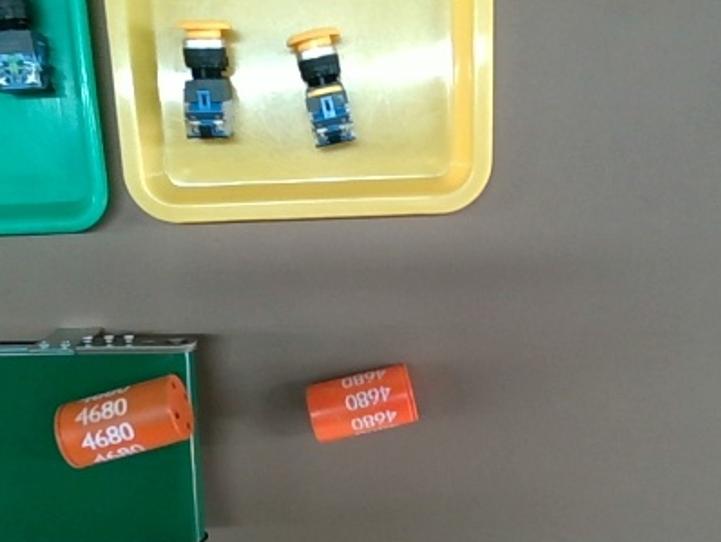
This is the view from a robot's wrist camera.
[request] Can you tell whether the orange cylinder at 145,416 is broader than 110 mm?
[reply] No.
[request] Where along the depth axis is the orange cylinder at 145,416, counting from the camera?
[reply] 477 mm.
